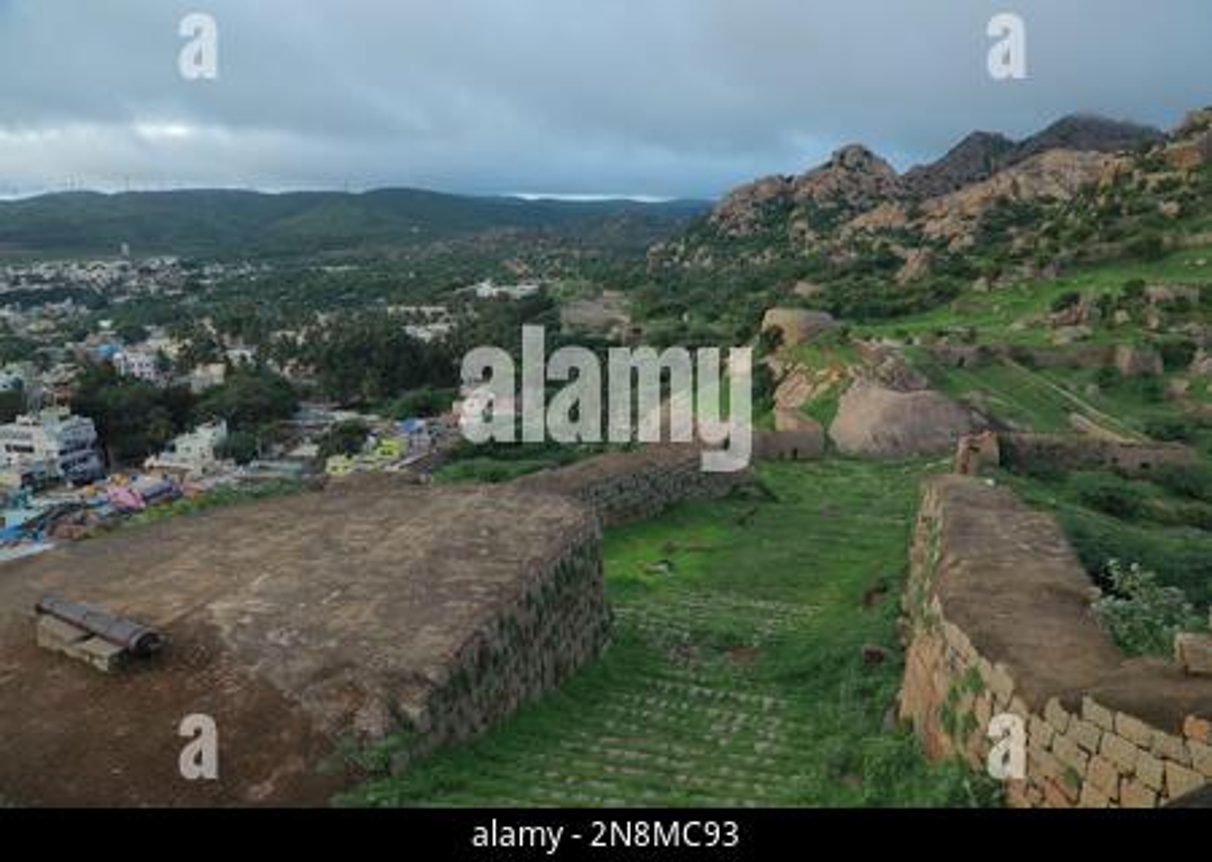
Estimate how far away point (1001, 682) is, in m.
7.250
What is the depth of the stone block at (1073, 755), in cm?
637.1
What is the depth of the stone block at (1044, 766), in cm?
657.0
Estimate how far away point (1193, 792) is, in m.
5.641
